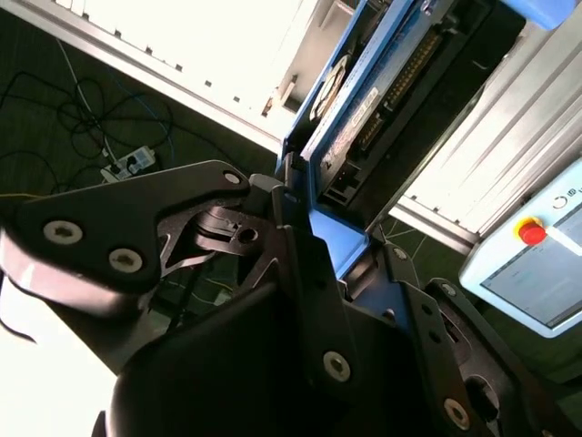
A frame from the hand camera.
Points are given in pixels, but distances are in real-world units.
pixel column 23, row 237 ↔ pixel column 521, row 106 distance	51.7 cm
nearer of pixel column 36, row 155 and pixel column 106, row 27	pixel column 106, row 27
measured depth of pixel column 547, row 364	183.2 cm
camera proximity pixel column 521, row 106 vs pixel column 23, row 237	pixel column 23, row 237
